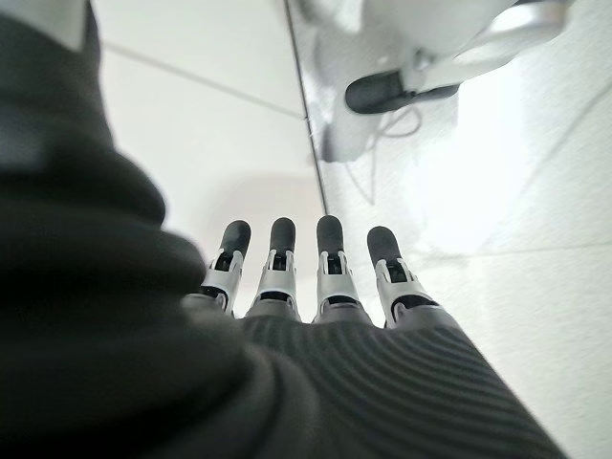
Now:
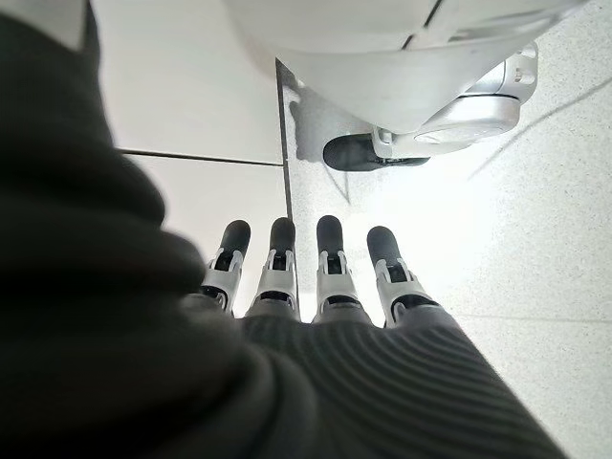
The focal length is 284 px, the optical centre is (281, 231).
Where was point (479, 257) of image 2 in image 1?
[530, 186]
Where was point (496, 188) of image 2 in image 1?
[540, 105]
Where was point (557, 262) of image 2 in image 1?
out of view
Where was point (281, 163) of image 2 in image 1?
[300, 116]
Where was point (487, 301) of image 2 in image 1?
[544, 234]
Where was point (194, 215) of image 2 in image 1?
[216, 144]
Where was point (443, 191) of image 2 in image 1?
[479, 119]
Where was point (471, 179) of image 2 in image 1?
[510, 100]
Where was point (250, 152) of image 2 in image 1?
[266, 96]
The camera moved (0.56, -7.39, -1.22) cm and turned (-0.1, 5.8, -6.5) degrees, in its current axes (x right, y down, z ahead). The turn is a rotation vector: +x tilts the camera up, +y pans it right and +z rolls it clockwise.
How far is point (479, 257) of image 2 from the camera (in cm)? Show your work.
Same point in image 1: (530, 186)
Lens distortion: small
With the camera's turn undone = (530, 186) rotated by (0.1, -5.8, 6.5) degrees = (486, 214)
Parallax in y = 214 - 257 = -43 px
Pixels from centre = 214 - 231 = -17 px
Depth = (focal length * move down - pixels from centre * move ahead) / parallax = (284 * (-7.39) - (-17) * (-1.22)) / (-43) = (-2098.76 - 20.74) / (-43) = -2119.5 / (-43) = 49.3 cm
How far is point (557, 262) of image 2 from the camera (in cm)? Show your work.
Same point in image 1: out of view, so can't triangulate
Depth by eye: about 44.5 cm
